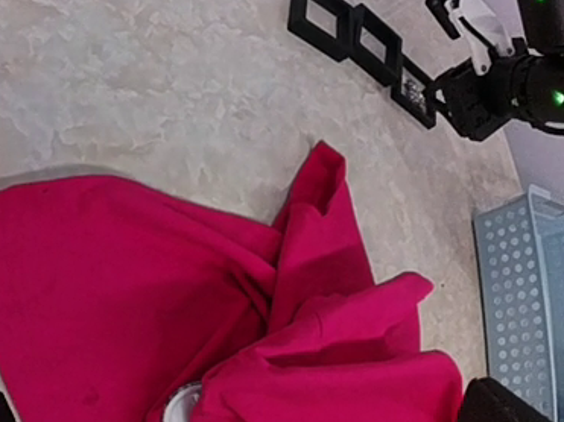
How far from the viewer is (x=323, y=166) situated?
448 mm

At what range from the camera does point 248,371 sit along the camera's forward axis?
0.881 ft

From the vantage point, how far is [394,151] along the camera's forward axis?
54.0cm

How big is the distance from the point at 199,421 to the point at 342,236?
0.633ft

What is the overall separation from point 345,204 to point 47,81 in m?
0.249

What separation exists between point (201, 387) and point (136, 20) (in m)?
0.268

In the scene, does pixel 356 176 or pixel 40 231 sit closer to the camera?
pixel 40 231

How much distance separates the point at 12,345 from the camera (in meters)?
0.261

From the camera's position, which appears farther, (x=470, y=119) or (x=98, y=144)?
(x=470, y=119)

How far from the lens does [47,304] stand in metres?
0.280

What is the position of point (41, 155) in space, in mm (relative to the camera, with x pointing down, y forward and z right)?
(-32, 304, -148)

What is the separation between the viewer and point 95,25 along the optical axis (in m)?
0.352

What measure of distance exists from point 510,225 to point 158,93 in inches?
15.80

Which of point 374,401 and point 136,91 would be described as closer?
point 374,401

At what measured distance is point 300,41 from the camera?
49.1cm

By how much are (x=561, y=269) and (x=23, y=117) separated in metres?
0.686

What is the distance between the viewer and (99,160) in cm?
33.0

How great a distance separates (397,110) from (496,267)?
0.682ft

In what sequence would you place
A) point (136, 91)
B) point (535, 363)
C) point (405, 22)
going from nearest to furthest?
point (136, 91) < point (535, 363) < point (405, 22)

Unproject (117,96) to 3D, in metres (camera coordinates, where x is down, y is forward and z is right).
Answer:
(-0.079, 0.349, -0.113)

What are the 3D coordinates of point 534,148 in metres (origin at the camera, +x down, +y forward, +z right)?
(-0.089, 0.769, 0.397)

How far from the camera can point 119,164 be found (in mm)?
338

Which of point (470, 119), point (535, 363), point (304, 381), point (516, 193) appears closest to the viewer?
point (304, 381)
